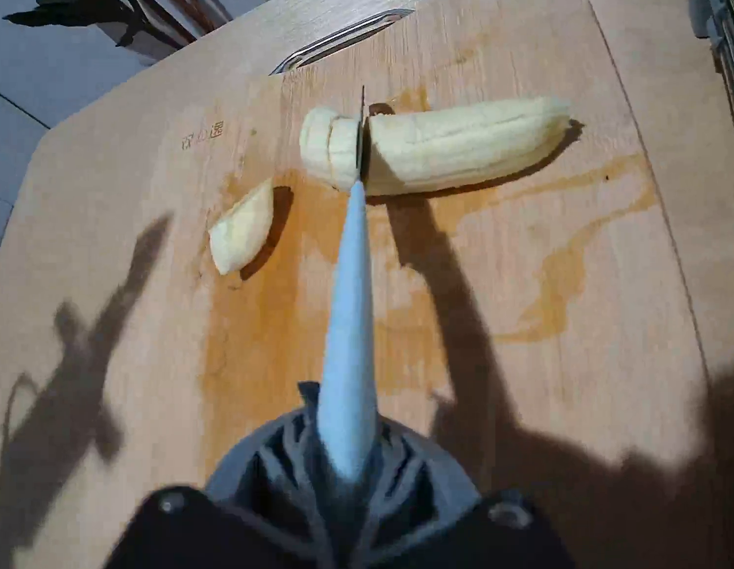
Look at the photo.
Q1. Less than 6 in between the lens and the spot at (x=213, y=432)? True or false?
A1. False.

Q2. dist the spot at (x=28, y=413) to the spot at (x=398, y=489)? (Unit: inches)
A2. The straight-line distance between the spot at (x=28, y=413) and the spot at (x=398, y=489) is 12.3 in.

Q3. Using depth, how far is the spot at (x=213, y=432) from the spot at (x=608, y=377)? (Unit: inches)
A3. Taking depth into account, the spot at (x=213, y=432) and the spot at (x=608, y=377) are 5.9 in apart.

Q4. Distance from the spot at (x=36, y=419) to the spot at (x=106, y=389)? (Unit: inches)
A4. From the spot at (x=106, y=389) to the spot at (x=36, y=419) it is 3.8 in.

